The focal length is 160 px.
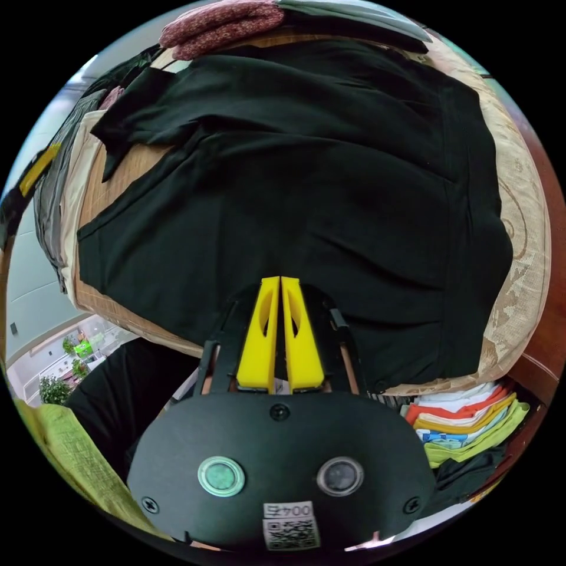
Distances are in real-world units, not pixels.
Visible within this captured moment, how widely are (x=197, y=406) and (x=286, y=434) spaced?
0.03 meters

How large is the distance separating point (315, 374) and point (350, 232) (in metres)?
0.14

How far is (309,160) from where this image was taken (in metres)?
0.13

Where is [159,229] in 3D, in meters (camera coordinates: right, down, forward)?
(-0.180, -0.085, 0.188)

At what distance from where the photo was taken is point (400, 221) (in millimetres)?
133

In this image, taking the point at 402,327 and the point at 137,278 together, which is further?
the point at 137,278

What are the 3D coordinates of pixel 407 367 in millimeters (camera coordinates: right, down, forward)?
(143, 92, 147)

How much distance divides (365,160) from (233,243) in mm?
166

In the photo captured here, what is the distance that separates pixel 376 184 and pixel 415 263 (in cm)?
8.8

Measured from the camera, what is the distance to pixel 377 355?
6.19 inches

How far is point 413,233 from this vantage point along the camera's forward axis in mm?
132

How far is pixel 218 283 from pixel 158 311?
13.1cm

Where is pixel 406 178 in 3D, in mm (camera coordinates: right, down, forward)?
(122, -109, 115)

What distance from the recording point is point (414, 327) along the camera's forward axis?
14.5cm

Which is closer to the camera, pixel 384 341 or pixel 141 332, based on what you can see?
pixel 384 341

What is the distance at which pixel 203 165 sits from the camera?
153 millimetres

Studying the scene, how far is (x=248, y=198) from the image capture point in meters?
0.16

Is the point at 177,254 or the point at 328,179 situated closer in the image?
the point at 328,179

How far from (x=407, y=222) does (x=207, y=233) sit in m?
0.22

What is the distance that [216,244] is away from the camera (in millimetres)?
180

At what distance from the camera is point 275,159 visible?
141 mm
